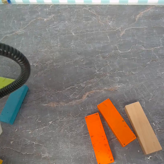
> Quick check: the tan block at <142, 127> wider than 50 millimetres?
No
> Give the depth of the tan block at <142, 127> relative to the camera. Tell me briefly.
252 millimetres from the camera.
